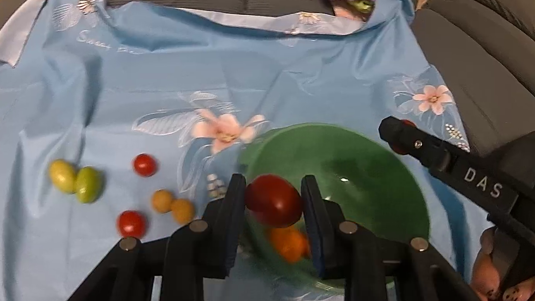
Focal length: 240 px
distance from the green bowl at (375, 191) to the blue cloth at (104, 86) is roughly 18.3 inches
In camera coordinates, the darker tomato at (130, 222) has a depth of 7.2 inches.
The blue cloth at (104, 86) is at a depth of 13.2 inches.
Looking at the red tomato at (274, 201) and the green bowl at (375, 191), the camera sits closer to the red tomato.
